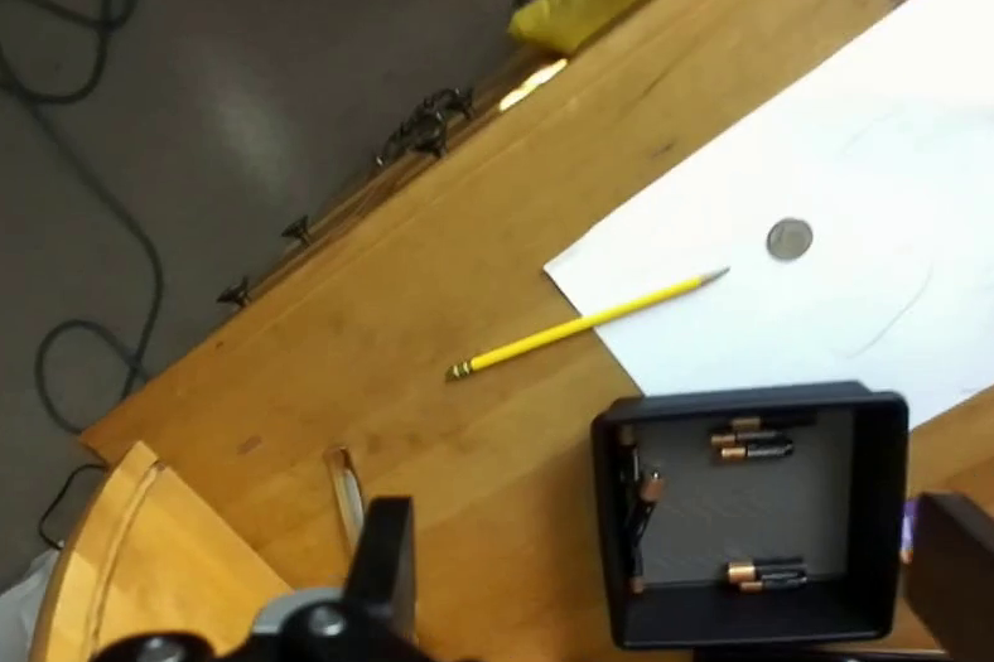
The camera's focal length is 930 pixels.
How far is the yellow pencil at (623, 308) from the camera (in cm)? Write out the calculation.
Actual size ≈ 17.6 cm
Edge pixels: (447, 375), (727, 269)
Apparent size = √((727 - 447)² + (375 - 269)²) = 299 px
Distance from the camera = focal length · actual size / apparent size = 930 · 17.6 / 299 = 54.7 cm
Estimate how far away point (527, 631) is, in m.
0.66
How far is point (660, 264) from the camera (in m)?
0.52
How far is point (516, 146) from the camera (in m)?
0.50
